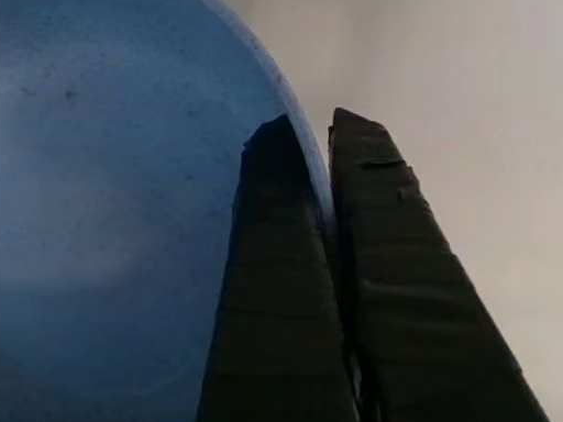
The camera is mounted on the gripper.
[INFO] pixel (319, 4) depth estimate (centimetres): 21.2
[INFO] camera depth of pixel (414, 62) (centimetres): 21.3
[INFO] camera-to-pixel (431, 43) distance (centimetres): 20.8
